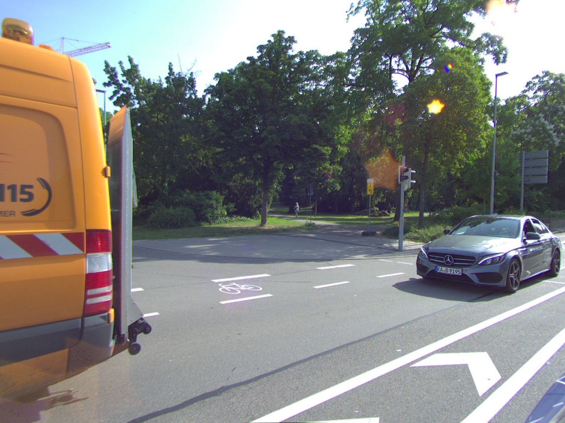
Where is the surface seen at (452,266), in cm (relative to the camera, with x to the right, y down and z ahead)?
(325, 102, 671)

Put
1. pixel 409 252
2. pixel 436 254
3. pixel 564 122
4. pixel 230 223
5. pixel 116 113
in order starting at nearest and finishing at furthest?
pixel 116 113
pixel 436 254
pixel 409 252
pixel 230 223
pixel 564 122

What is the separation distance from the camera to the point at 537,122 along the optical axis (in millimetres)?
24844

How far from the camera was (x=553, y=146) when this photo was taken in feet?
82.1

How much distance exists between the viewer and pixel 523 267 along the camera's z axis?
684 centimetres

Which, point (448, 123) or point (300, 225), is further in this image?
point (300, 225)

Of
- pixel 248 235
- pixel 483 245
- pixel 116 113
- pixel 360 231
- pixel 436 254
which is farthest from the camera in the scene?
pixel 360 231

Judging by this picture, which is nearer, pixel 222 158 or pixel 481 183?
pixel 222 158

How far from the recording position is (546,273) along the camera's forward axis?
844 cm

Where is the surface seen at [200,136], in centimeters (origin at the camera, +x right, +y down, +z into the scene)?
(-571, -501, 2418)

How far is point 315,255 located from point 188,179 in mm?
20117

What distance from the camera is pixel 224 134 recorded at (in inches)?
819

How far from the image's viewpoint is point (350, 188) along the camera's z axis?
181ft

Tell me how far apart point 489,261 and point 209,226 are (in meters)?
16.9

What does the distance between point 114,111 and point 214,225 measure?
19560 millimetres

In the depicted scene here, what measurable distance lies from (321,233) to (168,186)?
13.2m

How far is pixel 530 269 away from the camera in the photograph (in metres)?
7.11

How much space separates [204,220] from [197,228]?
9.22 feet

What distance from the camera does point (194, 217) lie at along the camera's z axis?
21139mm

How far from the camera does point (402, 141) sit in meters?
18.5

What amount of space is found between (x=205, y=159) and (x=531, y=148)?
2348cm

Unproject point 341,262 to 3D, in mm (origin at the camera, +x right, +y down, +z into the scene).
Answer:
(1688, 1406, 10105)

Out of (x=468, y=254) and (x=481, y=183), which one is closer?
(x=468, y=254)
